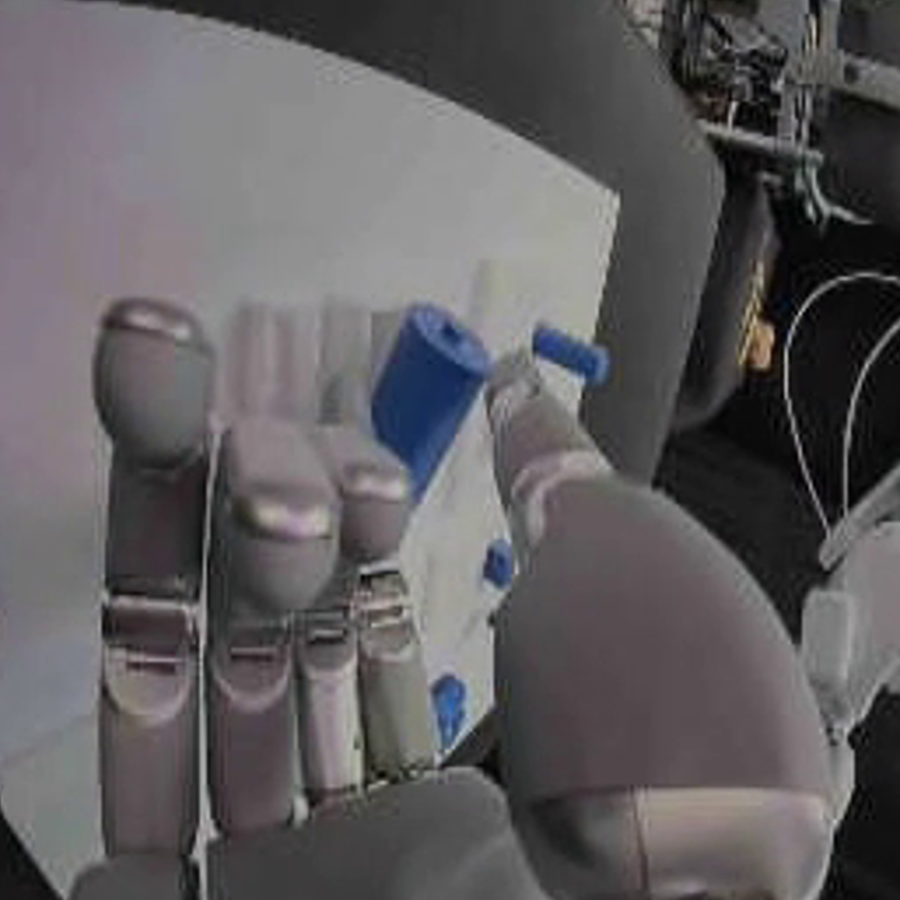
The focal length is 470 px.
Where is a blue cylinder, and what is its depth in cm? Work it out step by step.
Location: (435, 372)
Endpoints: (379, 378), (460, 419)
Size in the image = sqrt((460 - 379)**2 + (419 - 378)**2) = 91 px
True size ~ 3.1 cm
Distance from the camera = focal length * true size / size in the image = 470 * 3.1 / 91 = 16.0 cm
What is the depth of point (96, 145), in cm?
8.1
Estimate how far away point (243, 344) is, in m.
0.132
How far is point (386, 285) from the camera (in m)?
0.168
